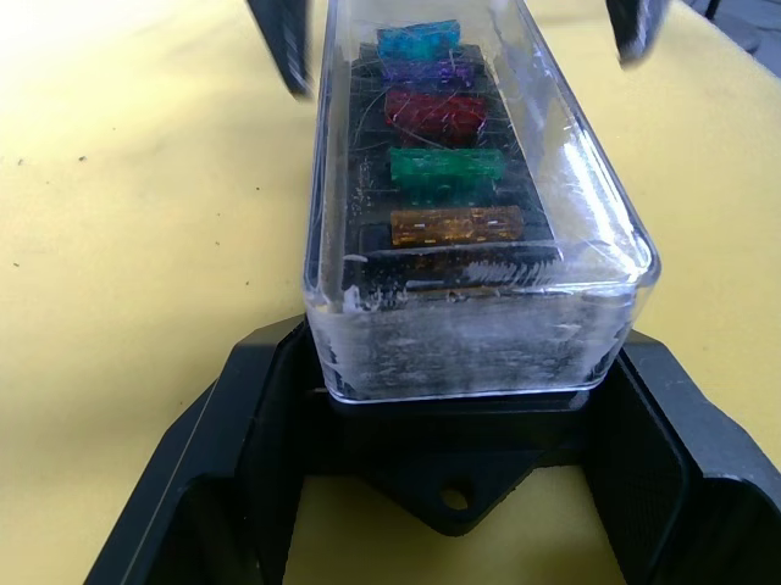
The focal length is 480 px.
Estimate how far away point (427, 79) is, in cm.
9.3
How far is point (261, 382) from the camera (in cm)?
6.6
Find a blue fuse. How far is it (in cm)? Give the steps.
Pixel: (427, 42)
Endpoints: (379, 47), (459, 37)
Size in pixels = √((459 − 379)² + (47 − 37)²) = 81 px
Real size ≈ 1.8 cm
Depth = focal length × real size ÷ size in pixels = 480 × 1.8 ÷ 81 = 10.7 cm
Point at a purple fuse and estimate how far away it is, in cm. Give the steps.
Pixel: (448, 72)
Endpoints: (384, 68), (474, 74)
Size in pixels = √((474 − 384)² + (74 − 68)²) = 90 px
Real size ≈ 1.8 cm
Depth = focal length × real size ÷ size in pixels = 480 × 1.8 ÷ 90 = 9.6 cm
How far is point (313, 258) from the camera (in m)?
0.062
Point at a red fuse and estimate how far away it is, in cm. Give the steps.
Pixel: (443, 118)
Endpoints: (385, 114), (483, 123)
Size in pixels = √((483 − 385)² + (123 − 114)²) = 98 px
Real size ≈ 1.7 cm
Depth = focal length × real size ÷ size in pixels = 480 × 1.7 ÷ 98 = 8.3 cm
